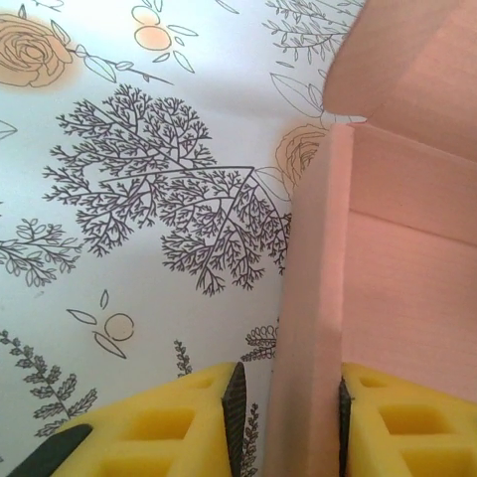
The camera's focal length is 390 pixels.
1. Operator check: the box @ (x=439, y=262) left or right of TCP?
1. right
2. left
1.
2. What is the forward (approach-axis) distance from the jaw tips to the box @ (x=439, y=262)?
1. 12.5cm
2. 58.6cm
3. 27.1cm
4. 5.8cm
4.
